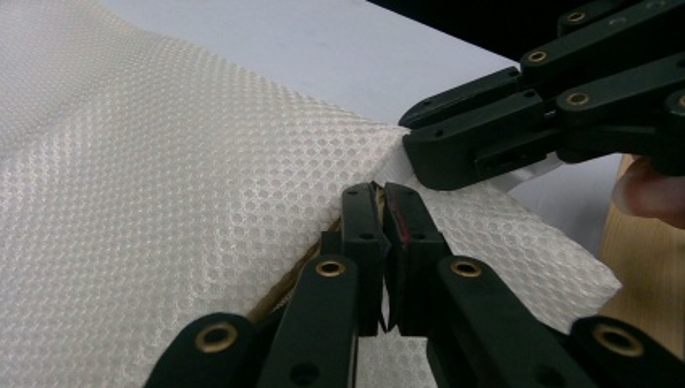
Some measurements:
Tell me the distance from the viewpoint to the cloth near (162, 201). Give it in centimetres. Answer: Looks like 13.8 centimetres.
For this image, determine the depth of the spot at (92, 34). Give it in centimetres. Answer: I'd say 23.7 centimetres.
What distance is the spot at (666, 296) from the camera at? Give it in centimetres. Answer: Maybe 16.2 centimetres.
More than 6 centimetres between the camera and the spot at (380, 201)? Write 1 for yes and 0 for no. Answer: 1
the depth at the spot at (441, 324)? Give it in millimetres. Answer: 71 millimetres or so.
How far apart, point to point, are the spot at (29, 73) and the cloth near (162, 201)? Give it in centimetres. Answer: Roughly 15.0 centimetres in a straight line.
